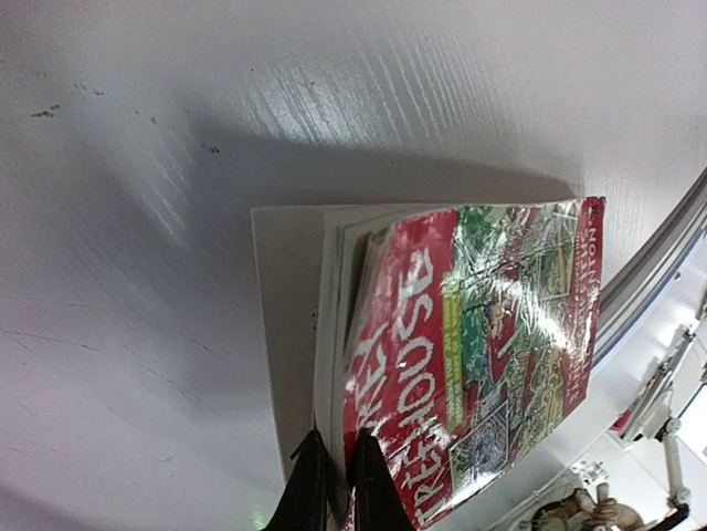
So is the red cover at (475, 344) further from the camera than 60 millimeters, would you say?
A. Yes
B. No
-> A
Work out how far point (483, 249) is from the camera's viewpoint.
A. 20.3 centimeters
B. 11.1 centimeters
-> B
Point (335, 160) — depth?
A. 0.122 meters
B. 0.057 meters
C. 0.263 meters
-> A
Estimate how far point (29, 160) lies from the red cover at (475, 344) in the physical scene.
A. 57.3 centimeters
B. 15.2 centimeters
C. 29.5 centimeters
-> B
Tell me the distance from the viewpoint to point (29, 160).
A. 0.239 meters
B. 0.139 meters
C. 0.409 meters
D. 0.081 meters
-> D
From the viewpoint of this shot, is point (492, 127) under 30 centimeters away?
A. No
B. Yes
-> B
